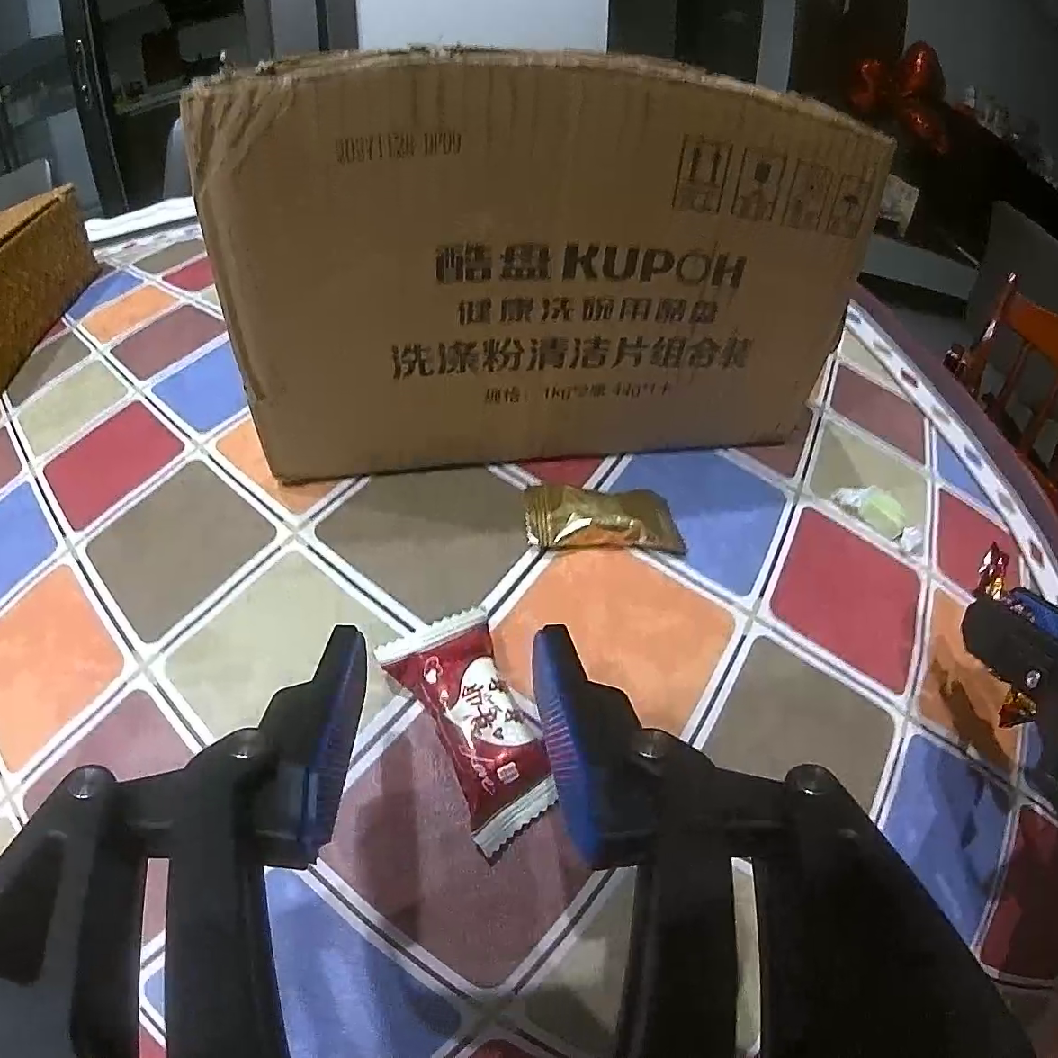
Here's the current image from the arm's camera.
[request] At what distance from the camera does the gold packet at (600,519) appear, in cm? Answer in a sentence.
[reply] Measured from the camera, the gold packet at (600,519) is 18.5 centimeters away.
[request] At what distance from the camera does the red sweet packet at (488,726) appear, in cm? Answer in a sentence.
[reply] Measured from the camera, the red sweet packet at (488,726) is 13.2 centimeters away.
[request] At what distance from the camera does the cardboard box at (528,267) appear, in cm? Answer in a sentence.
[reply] Measured from the camera, the cardboard box at (528,267) is 15.1 centimeters away.
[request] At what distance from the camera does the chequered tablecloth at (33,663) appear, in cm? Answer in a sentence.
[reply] Measured from the camera, the chequered tablecloth at (33,663) is 15.8 centimeters away.
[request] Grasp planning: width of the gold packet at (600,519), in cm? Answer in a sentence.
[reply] Side to side, the width of the gold packet at (600,519) is about 2.0 centimeters.
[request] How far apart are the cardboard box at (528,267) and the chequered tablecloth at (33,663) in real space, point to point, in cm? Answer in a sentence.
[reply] The straight-line distance between the cardboard box at (528,267) and the chequered tablecloth at (33,663) is 22.1 centimeters.
